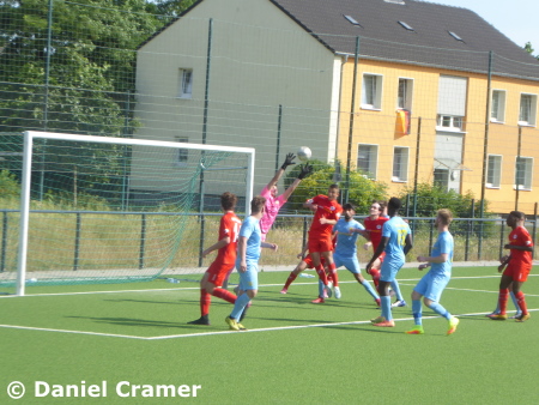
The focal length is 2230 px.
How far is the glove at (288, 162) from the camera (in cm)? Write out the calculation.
Edges: (293, 153), (285, 170)
Physical span ≈ 32.6 cm
Span in pixels = sqrt((293 - 285)^2 + (170 - 153)^2) = 19 px
Distance = focal length * physical span / span in pixels = 2230 * 32.6 / 19 = 3826.2 cm
